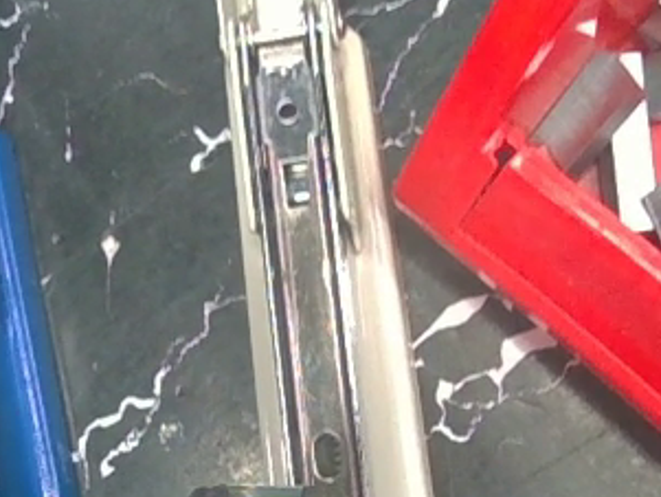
Euclidean the spot at x=411, y=357–the spot at x=637, y=401 (cm) = 5
camera depth of the spot at x=637, y=401 (cm) = 18
direct distance the spot at x=244, y=377–the spot at x=45, y=16 (cm) = 10
the spot at x=411, y=357 camera range (cm) = 20
distance the spot at x=569, y=166 to the spot at x=543, y=221 (cm) = 3
the spot at x=543, y=221 vs the spot at x=244, y=377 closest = spot at x=543, y=221
